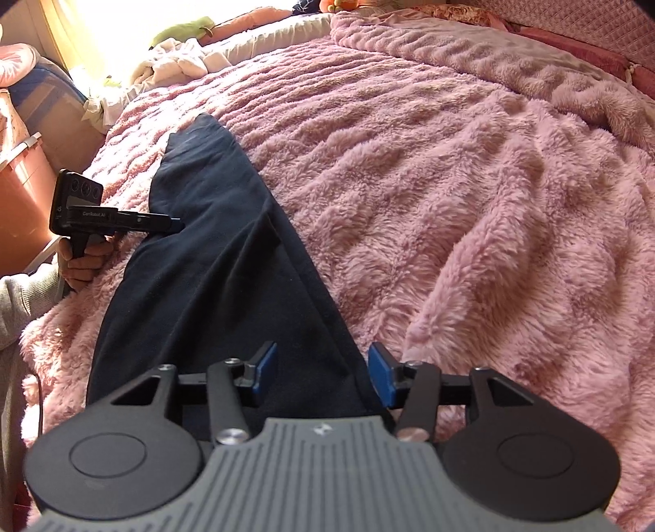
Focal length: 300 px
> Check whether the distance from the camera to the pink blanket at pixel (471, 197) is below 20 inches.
yes
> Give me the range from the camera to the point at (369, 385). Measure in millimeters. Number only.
157
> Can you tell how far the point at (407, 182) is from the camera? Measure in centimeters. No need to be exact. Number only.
27
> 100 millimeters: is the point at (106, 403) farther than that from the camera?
no
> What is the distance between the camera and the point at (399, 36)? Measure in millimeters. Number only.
699
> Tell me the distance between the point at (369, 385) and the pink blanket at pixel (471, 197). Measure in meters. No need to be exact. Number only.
0.18
